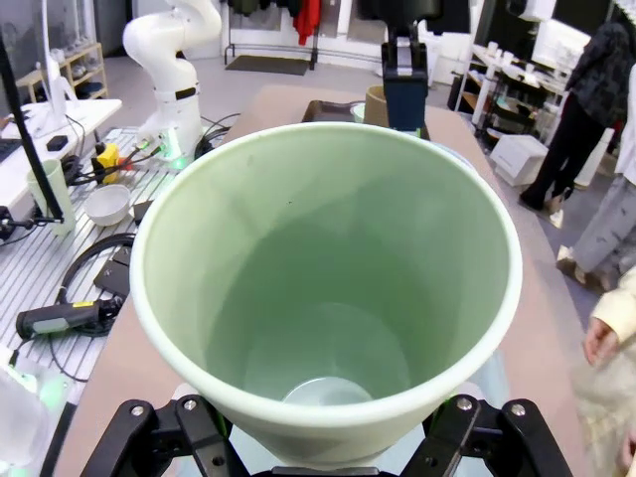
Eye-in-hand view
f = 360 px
How far back from the lens is the surface at [36, 221]? Tell me briefly.

I'd say 612 mm.

Compute the depth of the surface at [69, 215] in camera coordinates. Tell me briefly.

Maybe 658 mm.

Tell me: the surface at [50, 70] or the surface at [462, 26], which is nearer the camera? Tell me briefly.

The surface at [462, 26] is in front.

